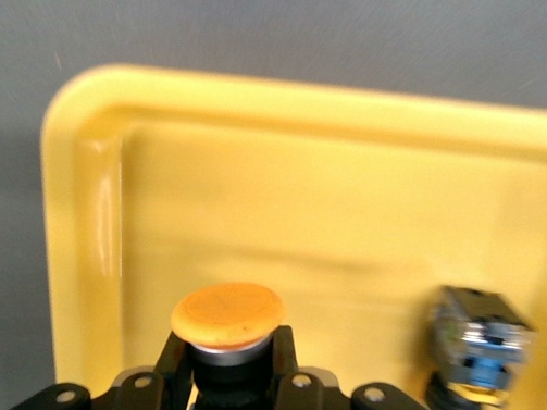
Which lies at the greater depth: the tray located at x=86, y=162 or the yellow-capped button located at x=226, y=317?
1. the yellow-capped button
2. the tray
2. the tray
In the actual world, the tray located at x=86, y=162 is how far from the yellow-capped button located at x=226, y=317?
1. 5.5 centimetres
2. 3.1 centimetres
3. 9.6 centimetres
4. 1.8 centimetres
3. 9.6 centimetres
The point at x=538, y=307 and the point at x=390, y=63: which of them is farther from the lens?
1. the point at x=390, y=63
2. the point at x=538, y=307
2. the point at x=538, y=307
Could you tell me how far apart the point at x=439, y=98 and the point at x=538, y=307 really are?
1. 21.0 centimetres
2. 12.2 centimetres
2. 12.2 centimetres
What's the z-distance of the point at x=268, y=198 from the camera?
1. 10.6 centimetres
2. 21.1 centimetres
2. 21.1 centimetres
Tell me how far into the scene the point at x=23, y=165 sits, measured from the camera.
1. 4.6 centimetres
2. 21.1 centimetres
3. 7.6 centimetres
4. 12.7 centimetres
2. 21.1 centimetres
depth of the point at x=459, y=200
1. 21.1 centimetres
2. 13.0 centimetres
1. 21.1 centimetres
